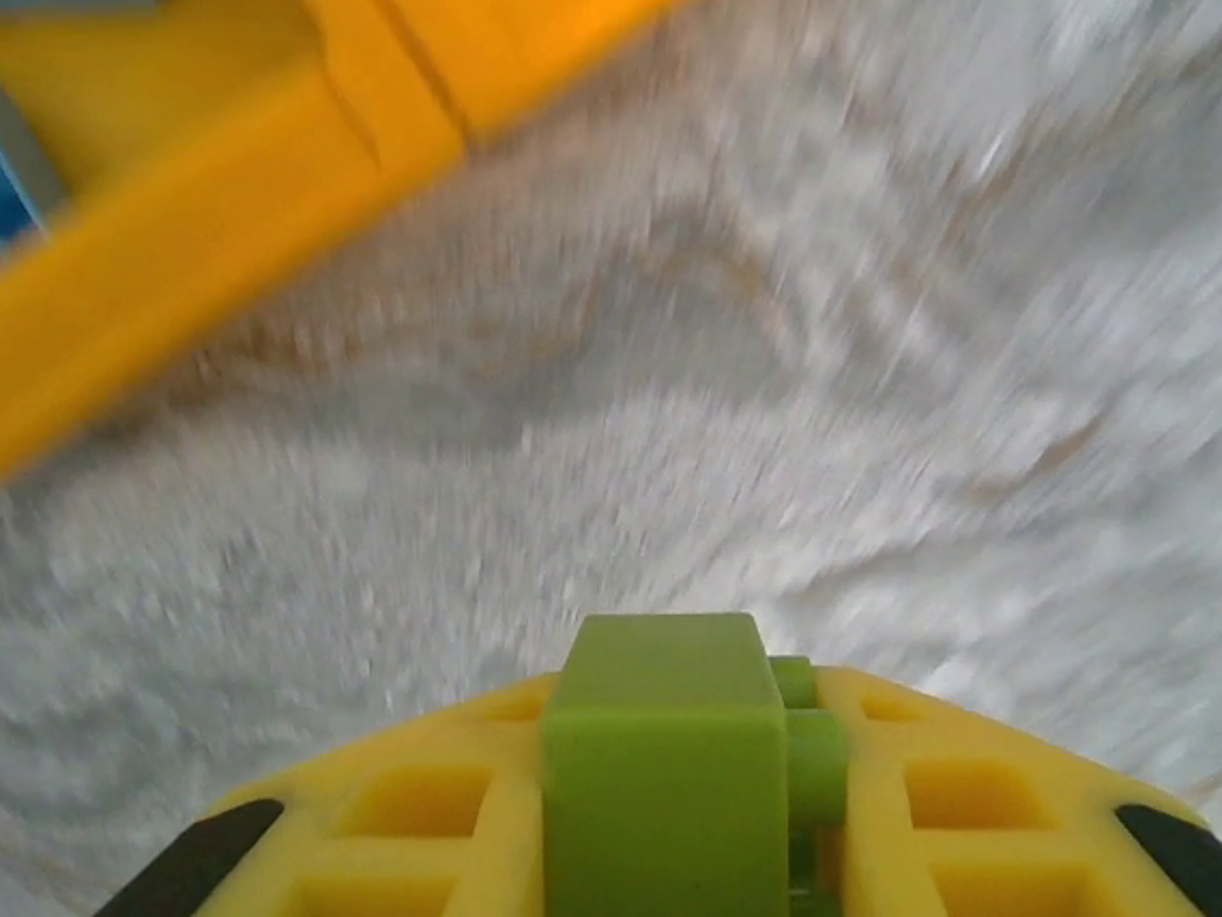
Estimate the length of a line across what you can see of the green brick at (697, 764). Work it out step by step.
Real size: about 2.4 cm
Edge pixels: (542, 764), (845, 764)
Size in the image = 845 - 542 = 303 px
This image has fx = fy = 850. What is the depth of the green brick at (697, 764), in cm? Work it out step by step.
Depth = focal length * real size / size in the image = 850 * 2.4 / 303 = 6.7 cm
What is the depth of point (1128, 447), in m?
0.182
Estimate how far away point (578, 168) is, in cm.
19.4
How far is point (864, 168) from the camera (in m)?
0.194
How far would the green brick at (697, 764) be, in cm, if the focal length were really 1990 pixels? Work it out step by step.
Depth = focal length * real size / size in the image = 1990 * 2.4 / 303 = 15.8 cm
